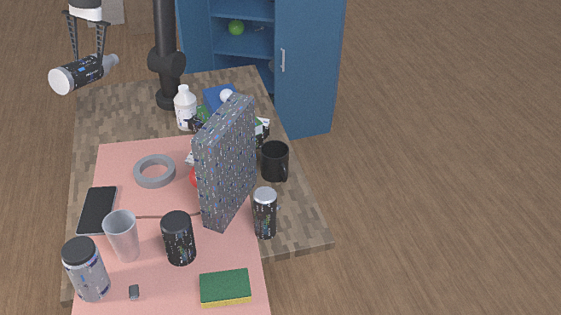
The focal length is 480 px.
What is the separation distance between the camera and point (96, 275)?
95.2 centimetres

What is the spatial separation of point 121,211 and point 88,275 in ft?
0.514

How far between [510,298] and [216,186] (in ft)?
4.432

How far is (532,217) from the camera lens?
2113mm

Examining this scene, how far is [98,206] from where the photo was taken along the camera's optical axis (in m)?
1.184

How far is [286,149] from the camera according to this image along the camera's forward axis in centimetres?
125.4

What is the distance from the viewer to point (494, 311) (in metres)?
1.779

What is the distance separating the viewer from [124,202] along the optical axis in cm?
120.7

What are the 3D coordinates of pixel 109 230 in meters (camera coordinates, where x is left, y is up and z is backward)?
(0.376, -0.160, -1.038)

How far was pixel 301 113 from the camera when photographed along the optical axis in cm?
237.1

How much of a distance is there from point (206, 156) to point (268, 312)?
1.136 ft

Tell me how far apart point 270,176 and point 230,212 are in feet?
0.542

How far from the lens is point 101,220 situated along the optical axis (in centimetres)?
115.0

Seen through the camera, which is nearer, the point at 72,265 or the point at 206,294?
the point at 72,265

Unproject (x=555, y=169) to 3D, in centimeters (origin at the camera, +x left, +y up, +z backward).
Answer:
(-132.2, -5.8, -233.8)

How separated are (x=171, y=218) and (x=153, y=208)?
0.202m

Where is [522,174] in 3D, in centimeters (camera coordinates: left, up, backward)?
(-115.0, -8.2, -230.8)

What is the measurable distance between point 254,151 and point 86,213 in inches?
17.42

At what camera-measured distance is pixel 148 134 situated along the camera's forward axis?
4.625 feet
